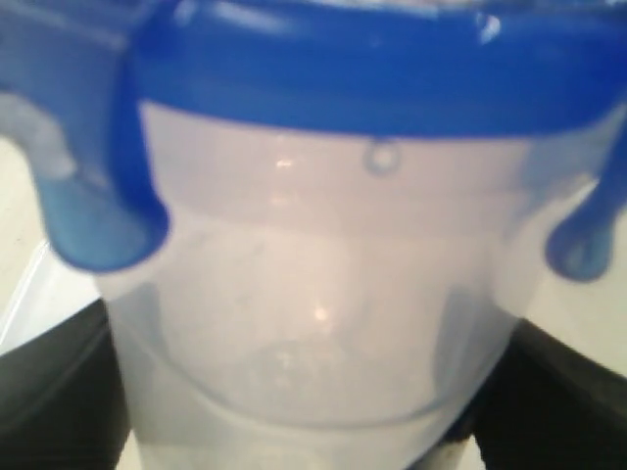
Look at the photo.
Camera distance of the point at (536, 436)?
8.7 cm
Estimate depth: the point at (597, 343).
23.2 cm
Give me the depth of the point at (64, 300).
35.9 cm
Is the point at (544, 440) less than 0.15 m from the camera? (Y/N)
Y
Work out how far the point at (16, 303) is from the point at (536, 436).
38.8 cm
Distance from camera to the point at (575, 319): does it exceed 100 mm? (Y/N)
Y
